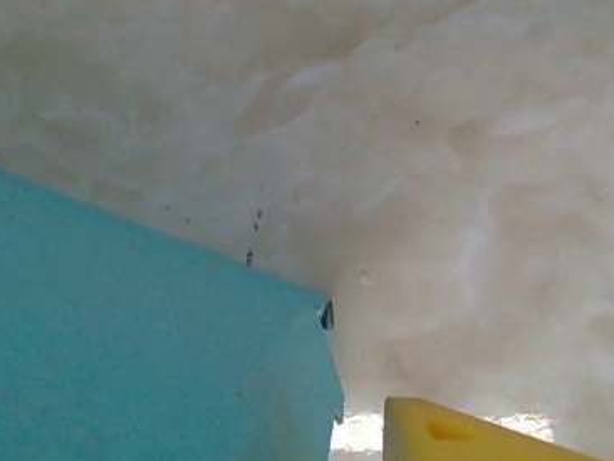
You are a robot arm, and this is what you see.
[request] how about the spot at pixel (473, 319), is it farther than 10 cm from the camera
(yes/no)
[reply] Yes
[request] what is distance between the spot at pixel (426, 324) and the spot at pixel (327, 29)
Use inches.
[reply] 4.1 in
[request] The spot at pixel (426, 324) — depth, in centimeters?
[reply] 22.3 cm
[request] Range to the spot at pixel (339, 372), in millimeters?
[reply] 231 mm
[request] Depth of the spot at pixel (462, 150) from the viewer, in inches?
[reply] 8.3 in
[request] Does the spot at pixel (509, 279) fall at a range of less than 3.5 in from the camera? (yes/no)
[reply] No
